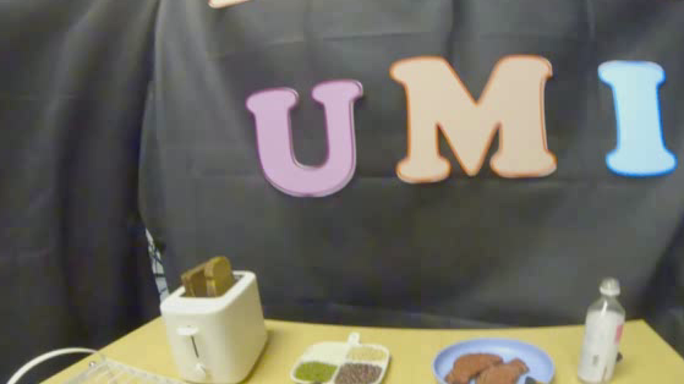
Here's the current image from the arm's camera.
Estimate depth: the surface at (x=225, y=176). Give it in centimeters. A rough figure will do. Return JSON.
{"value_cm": 104}
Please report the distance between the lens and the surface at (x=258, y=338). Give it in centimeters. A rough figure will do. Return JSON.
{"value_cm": 72}
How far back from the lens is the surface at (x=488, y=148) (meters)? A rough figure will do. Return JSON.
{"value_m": 0.83}
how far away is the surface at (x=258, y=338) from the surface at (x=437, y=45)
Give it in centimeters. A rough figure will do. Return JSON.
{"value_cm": 81}
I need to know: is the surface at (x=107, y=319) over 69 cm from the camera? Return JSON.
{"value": true}
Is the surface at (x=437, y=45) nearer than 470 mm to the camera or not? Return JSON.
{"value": false}
